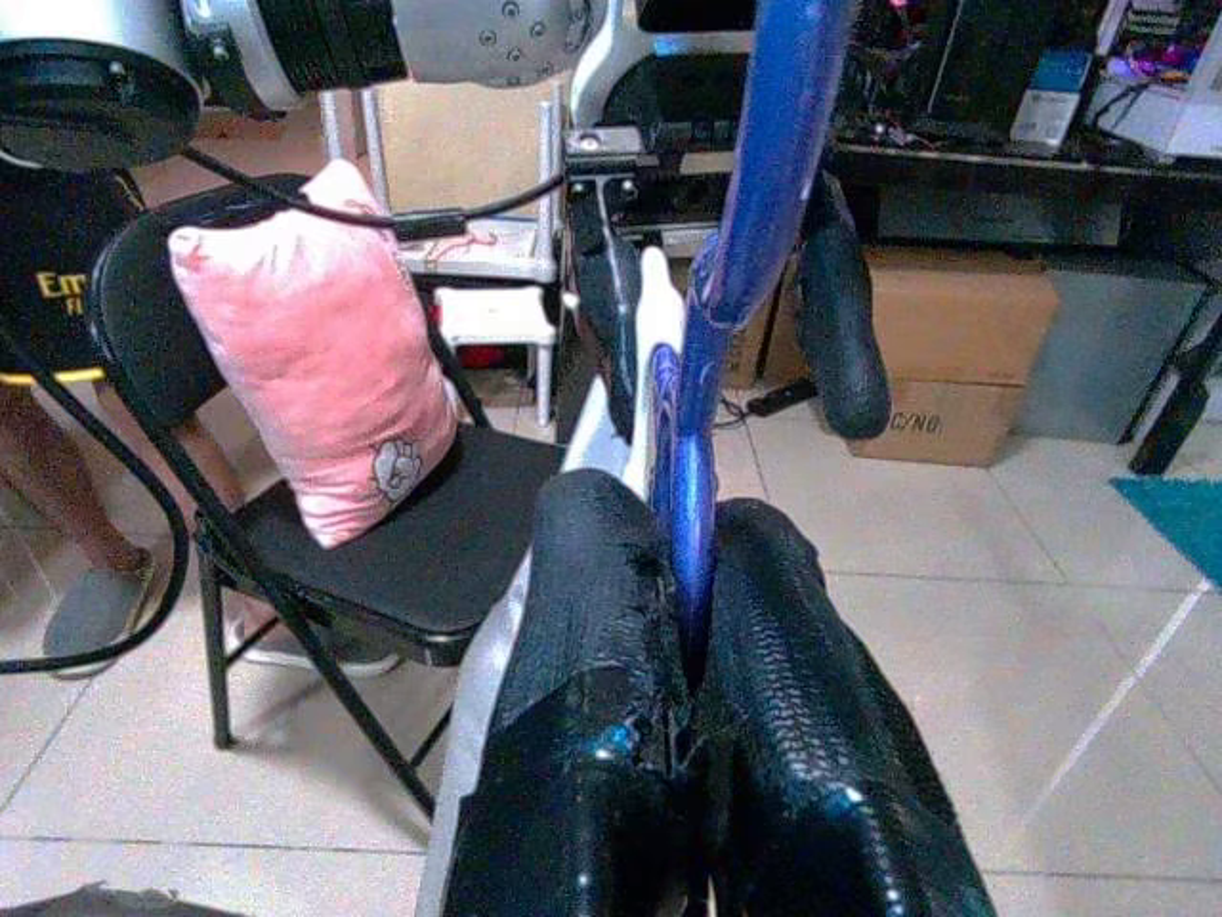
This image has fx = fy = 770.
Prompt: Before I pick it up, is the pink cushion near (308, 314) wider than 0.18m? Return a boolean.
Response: true

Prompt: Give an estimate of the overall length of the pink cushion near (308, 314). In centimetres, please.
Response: 33.8cm

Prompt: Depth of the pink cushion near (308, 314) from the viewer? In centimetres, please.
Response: 81.9cm

